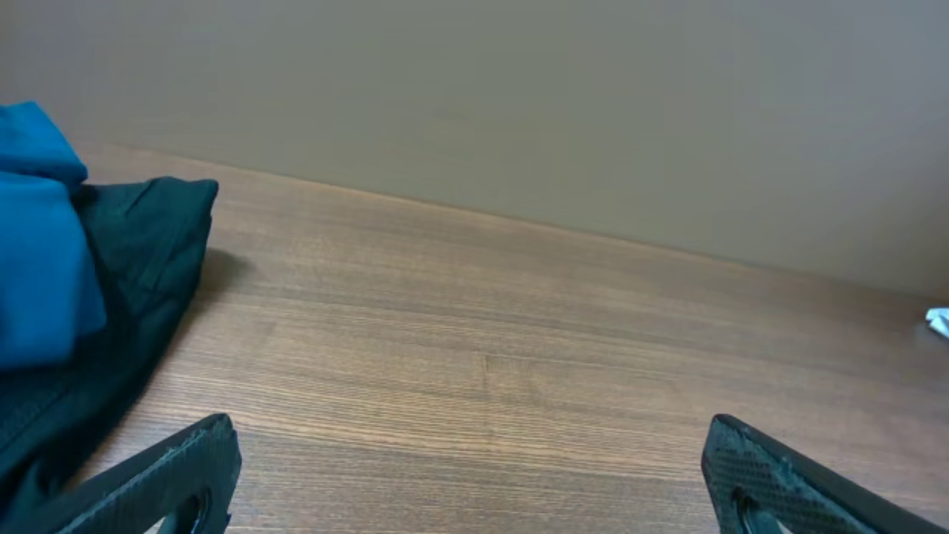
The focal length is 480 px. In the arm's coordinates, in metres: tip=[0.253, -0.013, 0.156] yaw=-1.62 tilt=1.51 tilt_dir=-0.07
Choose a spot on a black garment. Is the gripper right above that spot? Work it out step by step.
Black garment: pixel (146, 220)
Where the gripper would land: below the picture
Error right in the picture ≈ -0.212 m
Error up in the picture ≈ 0.245 m
Picture right, in the arm's axes = (cos(yaw), sin(yaw)) = (cos(-1.62), sin(-1.62)) = (-0.049, -0.999)
Picture up, in the arm's axes = (-sin(yaw), cos(yaw)) = (0.999, -0.049)
Move = error right × picture right + error up × picture up = -0.212 × (-0.049, -0.999) + 0.245 × (0.999, -0.049) = (0.255, 0.200) m
Target = tip + move = (0.253, -0.013) + (0.255, 0.200) = (0.508, 0.187) m
Length of the move = √(0.255² + 0.200²) = 0.324 m
Lined up (within 0.02 m)? 0.324 ≥ 0.02, so no
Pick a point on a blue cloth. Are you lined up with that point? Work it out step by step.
Blue cloth: pixel (51, 295)
Where the gripper would land: below the picture
Error right in the picture ≈ -0.191 m
Error up in the picture ≈ 0.132 m
Picture right, in the arm's axes = (cos(yaw), sin(yaw)) = (cos(-1.62), sin(-1.62)) = (-0.049, -0.999)
Picture up, in the arm's axes = (-sin(yaw), cos(yaw)) = (0.999, -0.049)
Move = error right × picture right + error up × picture up = -0.191 × (-0.049, -0.999) + 0.132 × (0.999, -0.049) = (0.141, 0.184) m
Target = tip + move = (0.253, -0.013) + (0.141, 0.184) = (0.394, 0.171) m
Length of the move = √(0.141² + 0.184²) = 0.232 m
Lined up (within 0.02 m)? 0.232 ≥ 0.02, so no
